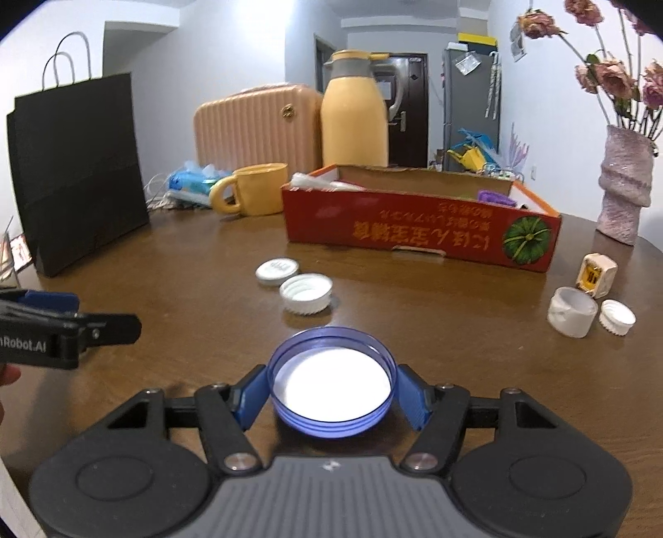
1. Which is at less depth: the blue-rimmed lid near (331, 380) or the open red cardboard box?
The blue-rimmed lid, I think.
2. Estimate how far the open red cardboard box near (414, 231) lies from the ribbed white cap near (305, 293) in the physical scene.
Around 15.2cm, point to point.
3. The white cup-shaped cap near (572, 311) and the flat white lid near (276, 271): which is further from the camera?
The flat white lid is further away.
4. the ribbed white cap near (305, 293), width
Just about 4.1cm.
